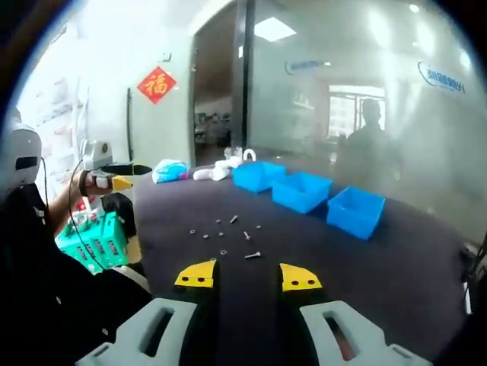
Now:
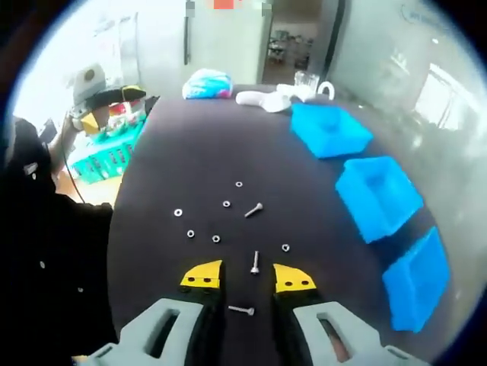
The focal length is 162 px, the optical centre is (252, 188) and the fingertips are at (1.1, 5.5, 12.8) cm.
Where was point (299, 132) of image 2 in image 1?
[240, 183]
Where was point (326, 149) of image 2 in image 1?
[259, 185]
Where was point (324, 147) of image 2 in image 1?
[258, 184]
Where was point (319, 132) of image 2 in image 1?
[253, 176]
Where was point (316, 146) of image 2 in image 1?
[253, 186]
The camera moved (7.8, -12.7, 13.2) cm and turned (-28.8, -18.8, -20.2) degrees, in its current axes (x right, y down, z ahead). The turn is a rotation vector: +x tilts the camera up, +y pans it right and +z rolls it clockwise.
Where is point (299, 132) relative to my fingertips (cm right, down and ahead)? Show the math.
Match in image 1: (240, 183)
Lens distortion: too large to triangulate
Depth by eye ≈ 30.6 cm
Right of the camera ≈ 9.6 cm
Down from the camera ≈ -11.4 cm
From the fingertips = (right, down, depth) - fingertips = (9.6, -11.4, 30.6) - (1.1, 5.5, 12.8) = (8.5, -16.9, 17.8) cm
Would the fingertips close on that exact spot? no
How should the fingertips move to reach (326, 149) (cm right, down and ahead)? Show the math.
Match in image 1: (259, 185)
Lens distortion: too large to triangulate
Depth by eye ≈ 26.0 cm
Right of the camera ≈ 13.1 cm
Down from the camera ≈ -7.0 cm
From the fingertips = (right, down, depth) - fingertips = (13.1, -7.0, 26.0) - (1.1, 5.5, 12.8) = (12.0, -12.5, 13.2) cm
Would the fingertips close on that exact spot? no
